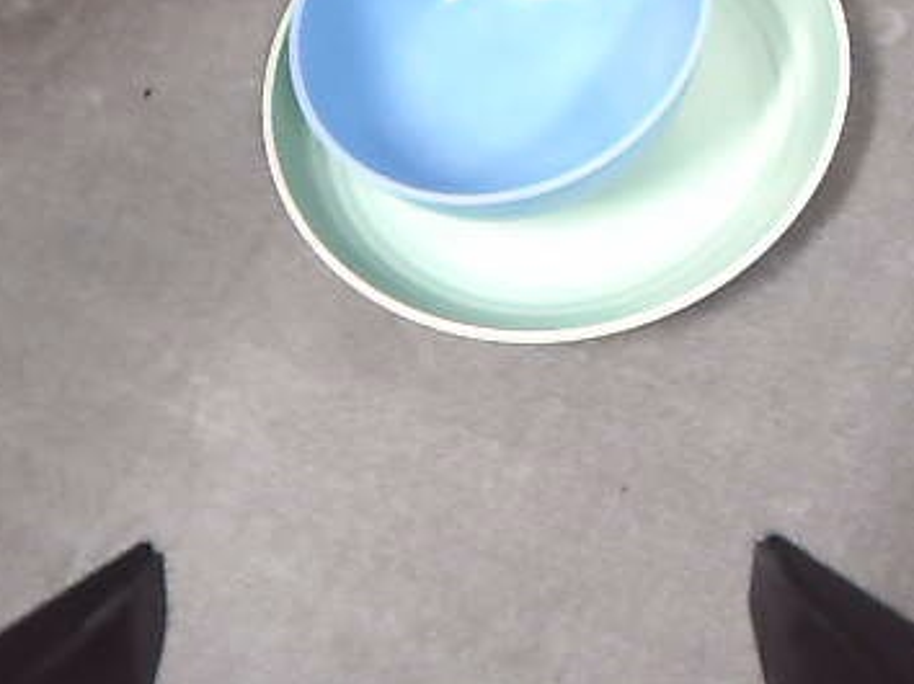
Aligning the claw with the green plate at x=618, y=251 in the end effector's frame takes 5.4cm to the right and 5.5cm down.
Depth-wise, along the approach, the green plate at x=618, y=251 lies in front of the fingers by 26.6cm.
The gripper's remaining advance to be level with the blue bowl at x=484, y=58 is 32.7cm.
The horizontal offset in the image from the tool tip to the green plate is 5.4cm to the right.
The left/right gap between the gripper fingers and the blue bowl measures 1.0cm to the right.
